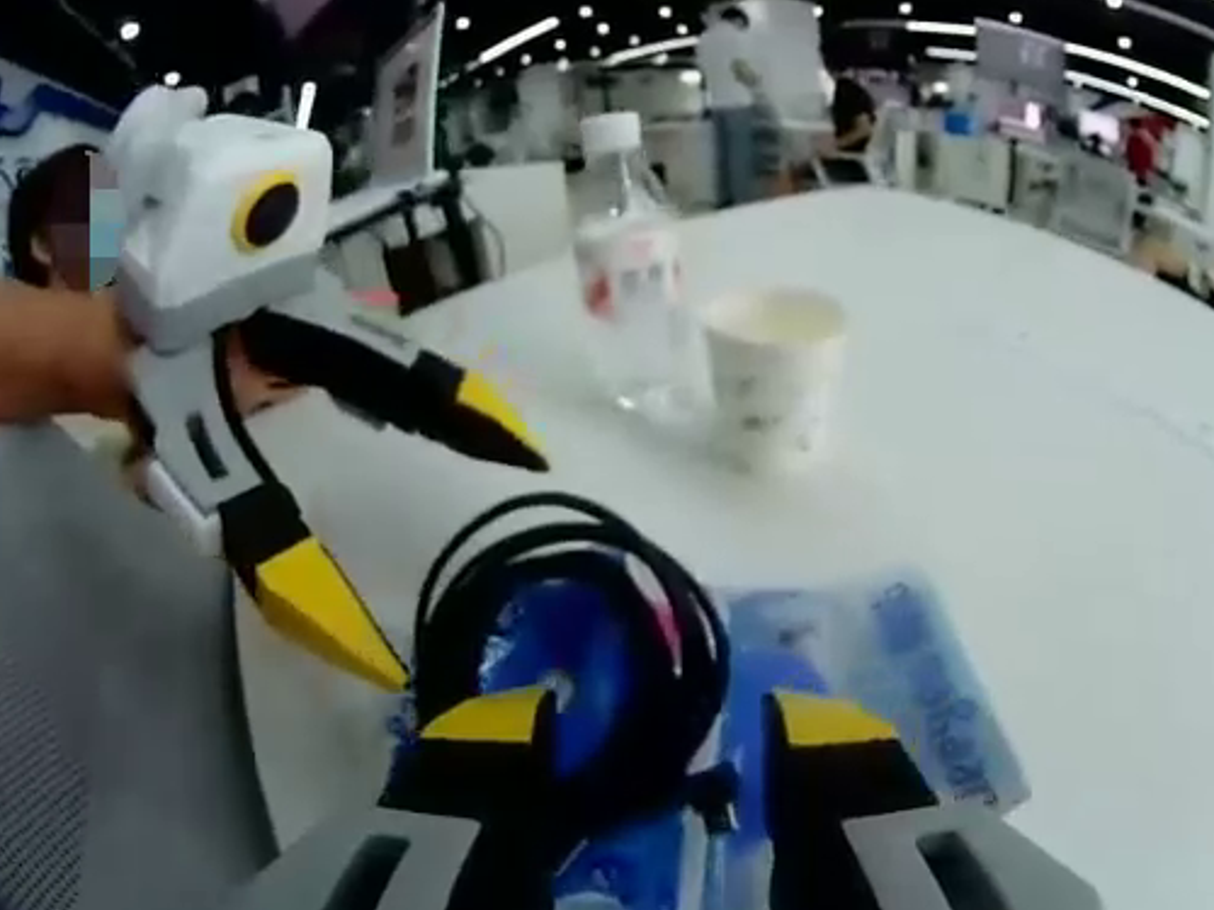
(1) So how long's the paper cup @ 770,406?
[A] 13.8 cm
[B] 6.4 cm
[C] 9.4 cm
Solution: C
(2) Looking at the picture, what's the actual width of the paper cup @ 770,406?
[A] 5.8 cm
[B] 12.0 cm
Solution: A
